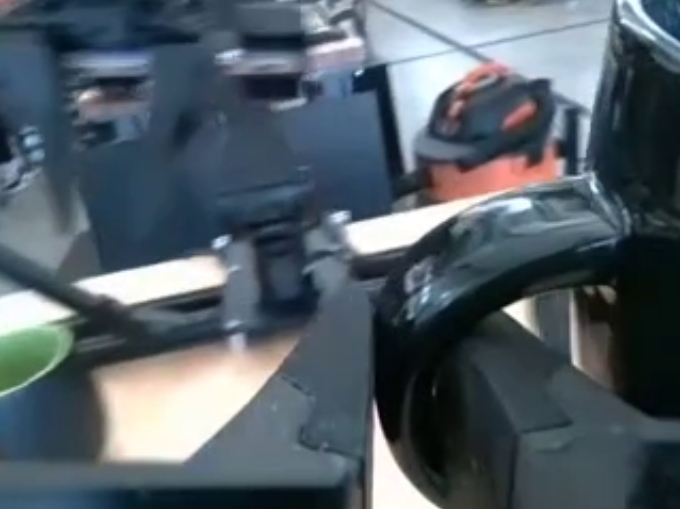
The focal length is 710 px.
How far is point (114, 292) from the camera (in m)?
0.763
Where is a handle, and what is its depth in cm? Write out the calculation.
Position in the image: (533, 243)
Endpoints: (382, 424), (575, 178)
Size in pixels = √((575 − 382)² + (424 − 178)²) = 313 px
True size ≈ 4.3 cm
Depth = focal length × true size / size in pixels = 710 × 4.3 / 313 = 9.8 cm
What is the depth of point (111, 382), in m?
0.620
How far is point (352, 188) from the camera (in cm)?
198.9
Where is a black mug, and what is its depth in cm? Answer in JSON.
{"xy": [15, 397], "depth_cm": 44.6}
